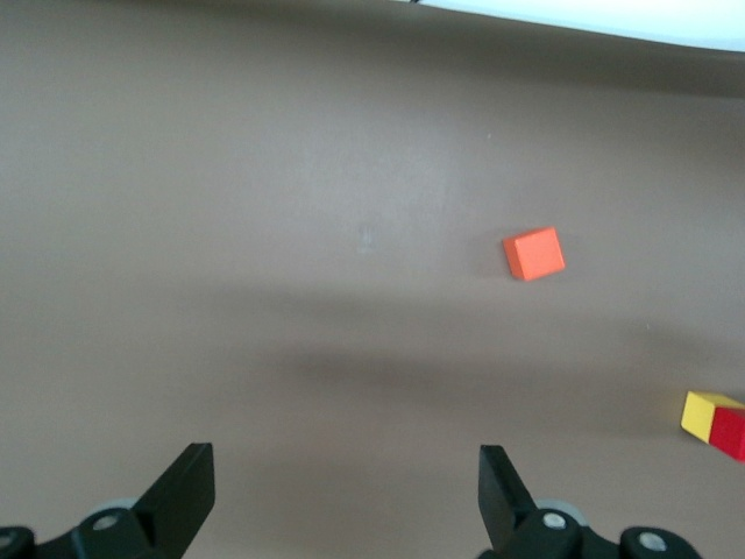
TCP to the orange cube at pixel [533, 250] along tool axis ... 0.359 m.
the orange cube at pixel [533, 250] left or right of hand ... Right.
